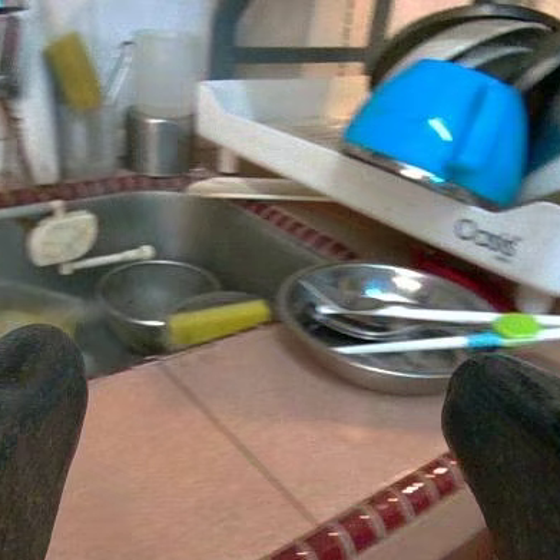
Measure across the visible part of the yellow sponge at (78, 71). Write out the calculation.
Physical size ≈ 3.9 cm
Endpoints: (57, 80), (92, 66)
Size in the image = sqrt((92 - 57)^2 + (80 - 66)^2) = 38 px
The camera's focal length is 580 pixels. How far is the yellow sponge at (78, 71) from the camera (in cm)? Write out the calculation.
Distance from the camera = focal length * physical size / size in the image = 580 * 3.9 / 38 = 59.5 cm
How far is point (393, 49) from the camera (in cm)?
57.8
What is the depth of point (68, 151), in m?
0.603
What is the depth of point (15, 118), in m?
0.570
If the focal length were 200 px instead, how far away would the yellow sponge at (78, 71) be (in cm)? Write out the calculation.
Distance from the camera = focal length * physical size / size in the image = 200 * 3.9 / 38 = 20.5 cm
